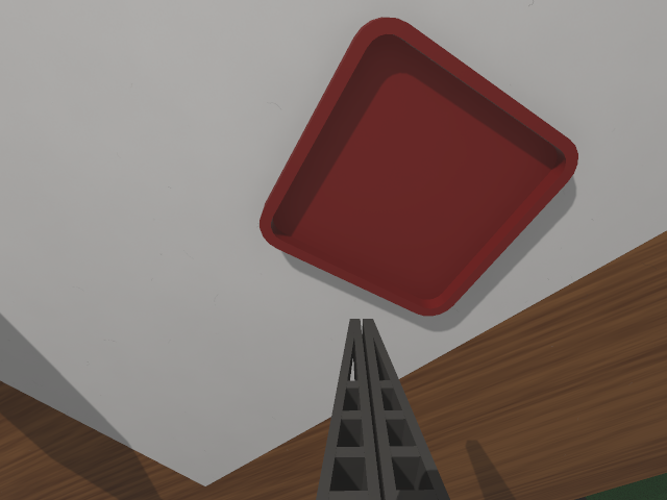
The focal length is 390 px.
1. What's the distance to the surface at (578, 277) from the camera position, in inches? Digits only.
9.1
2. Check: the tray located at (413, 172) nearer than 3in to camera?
no
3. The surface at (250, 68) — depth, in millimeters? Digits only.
171
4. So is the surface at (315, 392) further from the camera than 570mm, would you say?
no
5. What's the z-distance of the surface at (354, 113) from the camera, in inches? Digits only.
7.0
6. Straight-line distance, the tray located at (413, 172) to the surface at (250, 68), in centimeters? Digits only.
8.8
